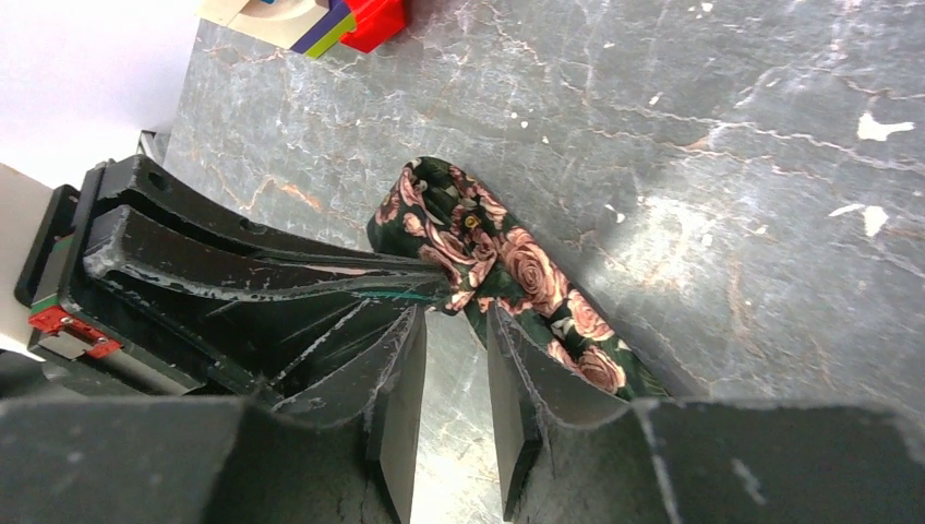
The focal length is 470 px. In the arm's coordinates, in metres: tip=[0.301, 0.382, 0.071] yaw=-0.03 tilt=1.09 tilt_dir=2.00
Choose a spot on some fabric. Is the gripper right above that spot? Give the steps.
Fabric: at (441, 223)
Where the gripper would land: (542, 309)
Offset right in the picture ≈ -0.037 m
Offset up in the picture ≈ 0.036 m
Picture right, in the arm's axes = (cos(yaw), sin(yaw)) = (cos(-0.03), sin(-0.03)) = (1.000, -0.030)
Picture up, in the arm's axes = (-sin(yaw), cos(yaw)) = (0.030, 1.000)
Move = offset right × picture right + offset up × picture up = -0.037 × (1.000, -0.030) + 0.036 × (0.030, 1.000) = (-0.036, 0.037) m
Target = tip + move = (0.301, 0.382) + (-0.036, 0.037) = (0.265, 0.419) m
Distance to move = √((-0.036)² + 0.037²) = 0.052 m
Lined up (within 0.02 m)? 0.052 ≥ 0.02, so no
